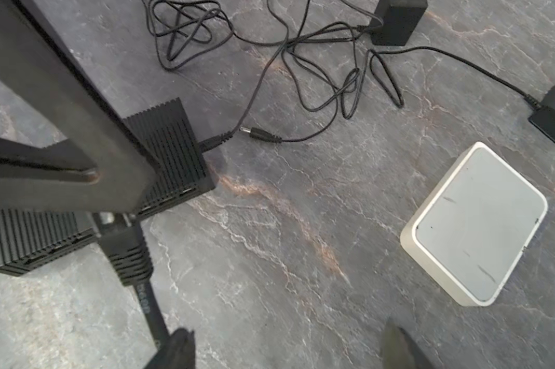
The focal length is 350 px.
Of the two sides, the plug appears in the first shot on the right.
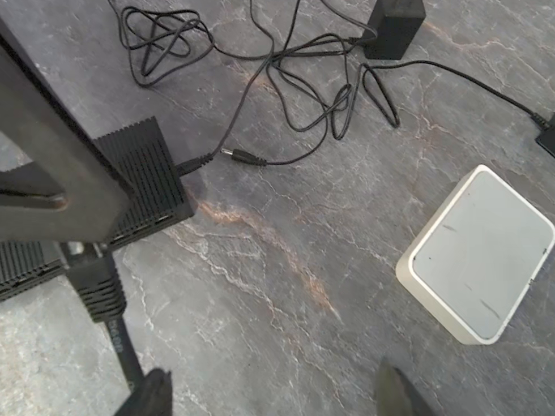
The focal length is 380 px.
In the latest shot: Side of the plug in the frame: right.
